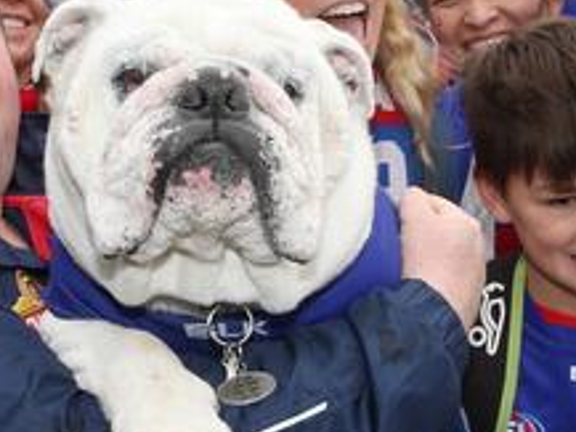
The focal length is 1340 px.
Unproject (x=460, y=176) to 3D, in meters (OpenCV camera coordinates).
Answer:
(0.40, -0.09, 3.18)

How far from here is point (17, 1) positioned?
133 inches

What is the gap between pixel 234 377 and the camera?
1863mm

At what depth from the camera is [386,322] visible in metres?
1.91

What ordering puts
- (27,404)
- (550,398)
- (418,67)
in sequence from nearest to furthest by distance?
1. (27,404)
2. (550,398)
3. (418,67)

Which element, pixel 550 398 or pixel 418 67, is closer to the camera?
pixel 550 398

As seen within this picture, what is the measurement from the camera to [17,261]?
7.15ft

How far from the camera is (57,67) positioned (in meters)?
2.06

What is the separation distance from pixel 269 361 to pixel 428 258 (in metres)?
0.37

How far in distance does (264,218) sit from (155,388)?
274 millimetres

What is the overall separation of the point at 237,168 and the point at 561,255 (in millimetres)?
1040

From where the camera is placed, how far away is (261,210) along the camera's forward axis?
1827 mm

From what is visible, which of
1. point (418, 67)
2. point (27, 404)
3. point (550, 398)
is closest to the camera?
point (27, 404)

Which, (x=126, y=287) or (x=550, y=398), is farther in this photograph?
(x=550, y=398)

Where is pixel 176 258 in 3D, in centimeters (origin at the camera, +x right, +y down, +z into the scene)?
(-16, 6, 192)

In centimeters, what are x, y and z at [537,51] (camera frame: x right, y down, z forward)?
(50, -34, 280)

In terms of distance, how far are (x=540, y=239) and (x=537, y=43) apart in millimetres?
423

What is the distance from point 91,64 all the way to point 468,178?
145 centimetres

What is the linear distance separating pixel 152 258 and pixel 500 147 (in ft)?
3.50

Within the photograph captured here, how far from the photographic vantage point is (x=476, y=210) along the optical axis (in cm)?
314

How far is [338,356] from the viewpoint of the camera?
6.08ft

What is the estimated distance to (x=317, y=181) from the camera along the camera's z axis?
1881mm
